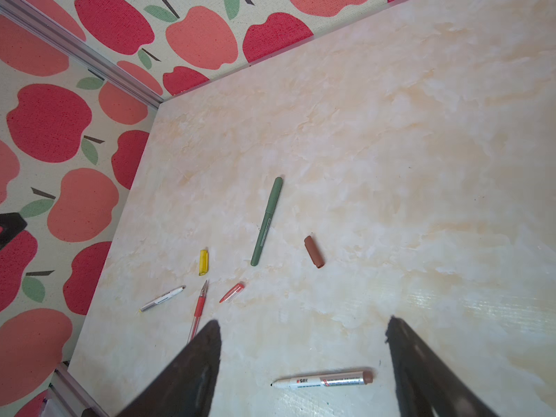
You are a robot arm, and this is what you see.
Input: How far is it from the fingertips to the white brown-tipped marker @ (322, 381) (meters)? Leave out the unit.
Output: 0.220
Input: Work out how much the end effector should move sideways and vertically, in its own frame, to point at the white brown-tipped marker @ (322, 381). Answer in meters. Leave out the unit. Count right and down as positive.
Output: (0.022, 0.200)
